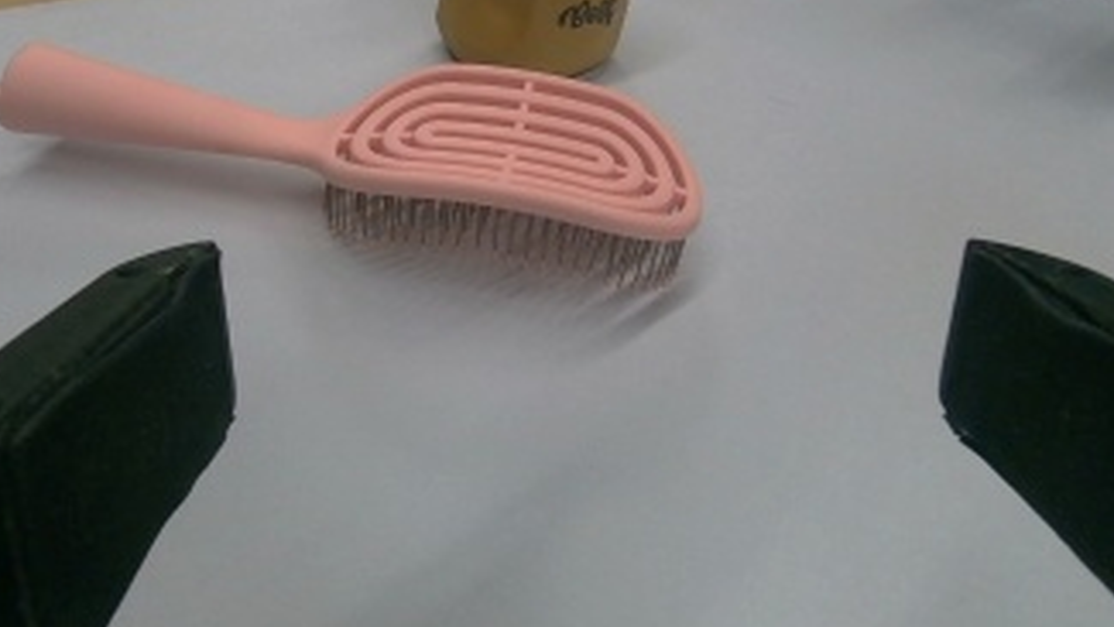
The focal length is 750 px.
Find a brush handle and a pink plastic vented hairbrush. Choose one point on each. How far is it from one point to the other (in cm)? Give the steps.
Brush handle: at (66, 94), depth ≈ 23.4 cm
Pink plastic vented hairbrush: at (509, 162), depth ≈ 21.7 cm
Difference across the image ≈ 14.2 cm
Depth difference = 23.4 - 21.7 = 1.7 cm
Total distance = sqrt(difference across the image^2 + depth difference^2) = sqrt(14.2^2 + 1.7^2) = 14.3 cm
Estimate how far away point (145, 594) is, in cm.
14.7
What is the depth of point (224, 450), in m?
0.174
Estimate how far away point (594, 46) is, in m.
0.323
